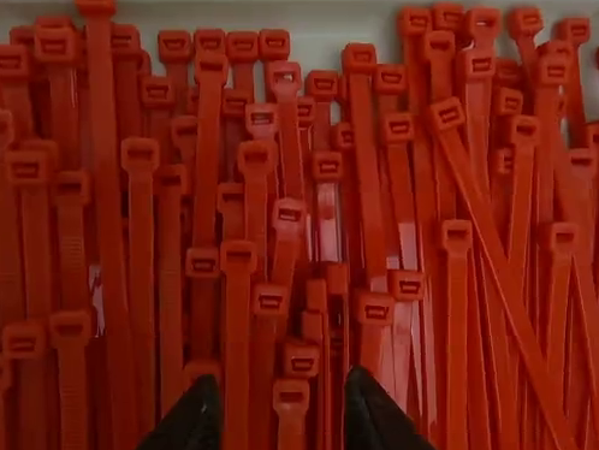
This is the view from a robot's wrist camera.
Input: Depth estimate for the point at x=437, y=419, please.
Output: Approximately 134 millimeters.
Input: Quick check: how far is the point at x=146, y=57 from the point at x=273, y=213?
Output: Approximately 57 millimeters.
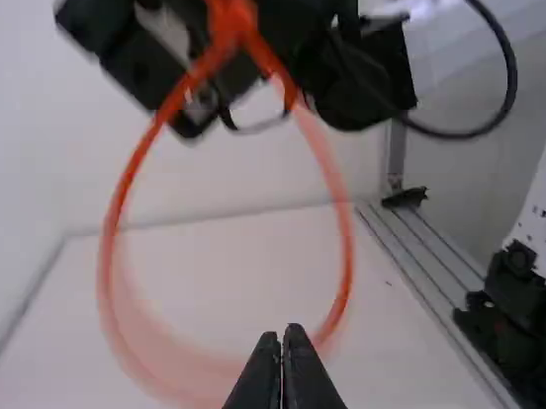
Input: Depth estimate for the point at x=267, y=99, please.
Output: Approximately 844 millimeters.
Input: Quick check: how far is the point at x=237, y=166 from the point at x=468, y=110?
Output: Approximately 579 millimeters.
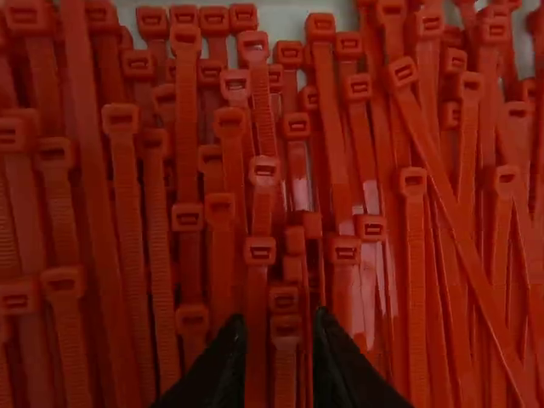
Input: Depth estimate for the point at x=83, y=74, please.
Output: Approximately 88 millimeters.
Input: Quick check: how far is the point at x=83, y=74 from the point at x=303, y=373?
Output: Approximately 106 millimeters.
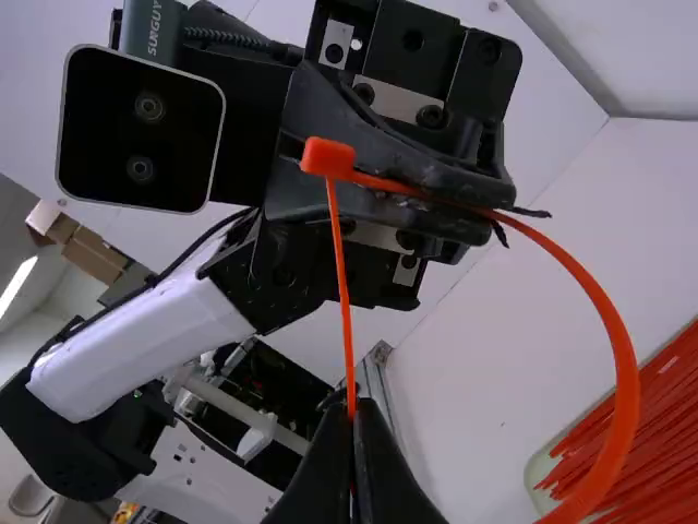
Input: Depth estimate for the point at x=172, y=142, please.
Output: Approximately 127 millimeters.
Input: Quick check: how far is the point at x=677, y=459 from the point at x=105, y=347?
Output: Approximately 485 millimeters.
